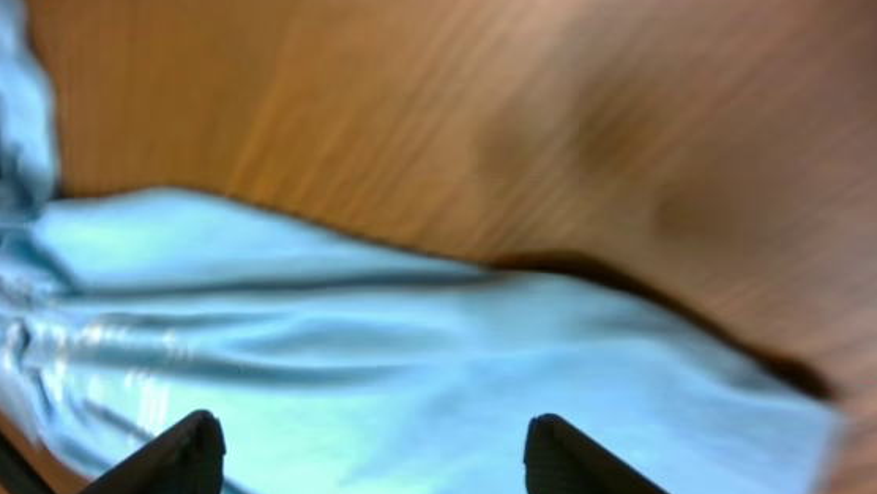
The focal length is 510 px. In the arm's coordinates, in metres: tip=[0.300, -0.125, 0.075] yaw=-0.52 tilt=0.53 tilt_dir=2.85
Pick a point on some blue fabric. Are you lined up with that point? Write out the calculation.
Blue fabric: pixel (144, 306)
Where the gripper would land: (511, 241)
Offset right in the picture ≈ -0.206 m
Offset up in the picture ≈ -0.107 m
Picture right, in the arm's axes = (cos(yaw), sin(yaw)) = (cos(-0.52), sin(-0.52)) = (0.868, -0.497)
Picture up, in the arm's axes = (-sin(yaw), cos(yaw)) = (0.497, 0.868)
Move = offset right × picture right + offset up × picture up = -0.206 × (0.868, -0.497) + (-0.107) × (0.497, 0.868) = (-0.232, 0.010) m
Target = tip + move = (0.300, -0.125) + (-0.232, 0.010) = (0.068, -0.115) m
Distance to move = √((-0.232)² + 0.010²) = 0.232 m
Lined up (within 0.02 m)? 0.232 ≥ 0.02, so no
